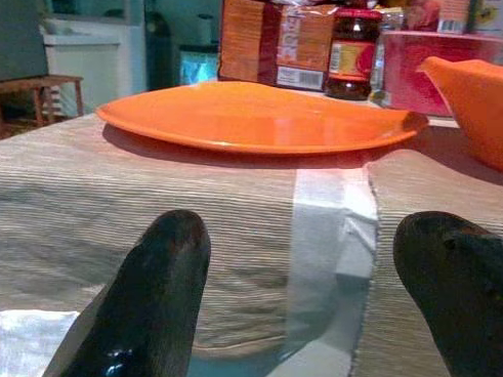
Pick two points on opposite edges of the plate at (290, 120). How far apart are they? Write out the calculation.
Real size ≈ 21.4 cm
Edge pixels: (101, 106), (418, 131)
Size in pixels = √((418 − 101)² + (131 − 106)²) = 318 px
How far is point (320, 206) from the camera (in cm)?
19.3
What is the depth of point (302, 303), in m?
0.214
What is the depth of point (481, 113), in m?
0.231
